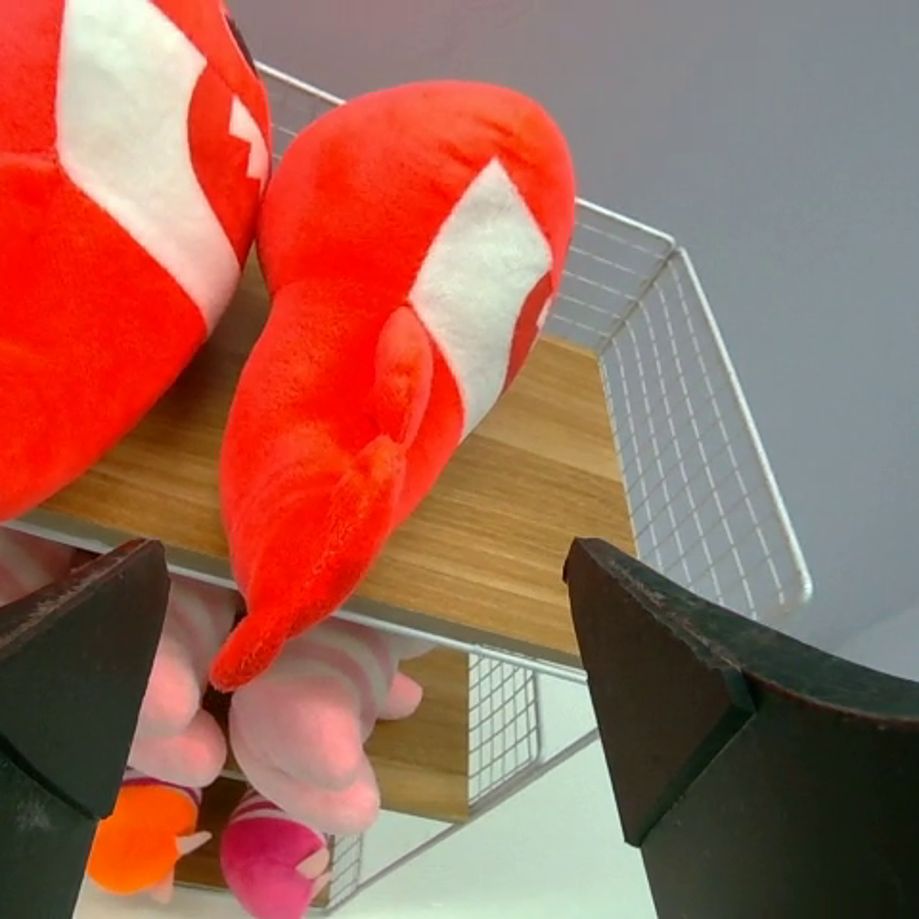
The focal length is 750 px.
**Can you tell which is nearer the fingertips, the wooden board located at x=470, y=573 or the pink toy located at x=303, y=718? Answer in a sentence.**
In the comparison of the wooden board located at x=470, y=573 and the pink toy located at x=303, y=718, the gripper's nearest is the wooden board.

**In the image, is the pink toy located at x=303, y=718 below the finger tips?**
Yes.

